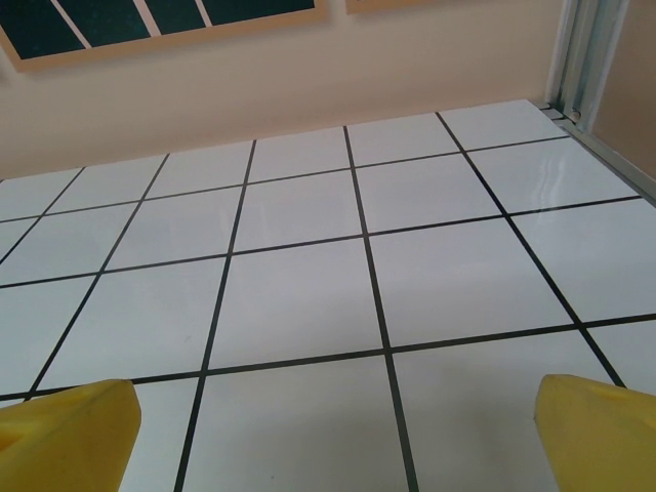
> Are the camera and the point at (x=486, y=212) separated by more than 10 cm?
Yes.
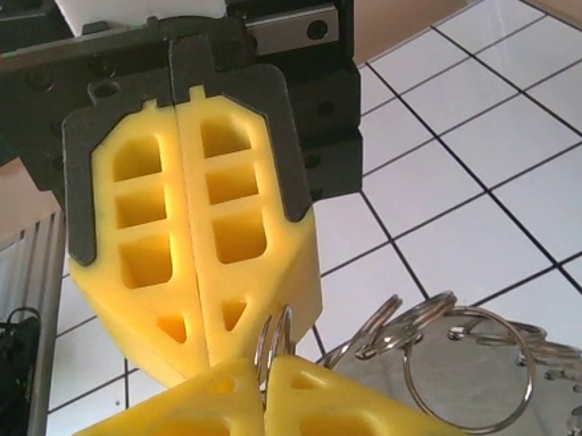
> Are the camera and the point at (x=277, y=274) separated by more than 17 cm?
No.
